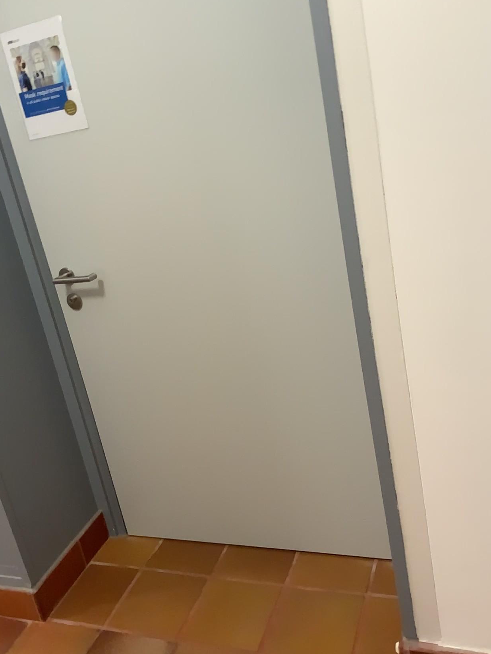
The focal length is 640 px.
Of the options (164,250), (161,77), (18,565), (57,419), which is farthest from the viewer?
(57,419)

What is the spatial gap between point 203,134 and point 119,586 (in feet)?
4.77

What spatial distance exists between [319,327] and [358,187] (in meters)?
0.63

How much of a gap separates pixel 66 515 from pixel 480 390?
1498mm

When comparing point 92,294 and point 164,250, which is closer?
point 164,250

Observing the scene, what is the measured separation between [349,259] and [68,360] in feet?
3.99

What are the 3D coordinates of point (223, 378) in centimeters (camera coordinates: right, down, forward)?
(-7, 16, 194)

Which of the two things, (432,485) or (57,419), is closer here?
(432,485)

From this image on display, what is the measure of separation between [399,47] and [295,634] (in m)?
1.51

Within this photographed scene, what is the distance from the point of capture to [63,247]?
1.96 metres

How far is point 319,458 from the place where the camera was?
6.33 ft

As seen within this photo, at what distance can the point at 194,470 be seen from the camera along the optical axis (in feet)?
6.98

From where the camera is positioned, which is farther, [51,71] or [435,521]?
[51,71]

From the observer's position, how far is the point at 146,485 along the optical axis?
2.23 meters

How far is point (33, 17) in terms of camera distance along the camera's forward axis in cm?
169

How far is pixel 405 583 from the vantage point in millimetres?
1528

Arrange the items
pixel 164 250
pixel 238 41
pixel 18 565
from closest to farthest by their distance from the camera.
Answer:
pixel 238 41 → pixel 164 250 → pixel 18 565

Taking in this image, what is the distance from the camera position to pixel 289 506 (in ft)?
6.70

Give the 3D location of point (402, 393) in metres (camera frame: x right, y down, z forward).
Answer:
(0.33, 0.14, 1.33)

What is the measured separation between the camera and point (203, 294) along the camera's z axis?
185cm

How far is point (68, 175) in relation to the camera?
6.07ft

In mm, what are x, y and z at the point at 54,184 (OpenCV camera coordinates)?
(-574, -427, 1882)

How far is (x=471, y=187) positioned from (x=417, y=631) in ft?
3.54
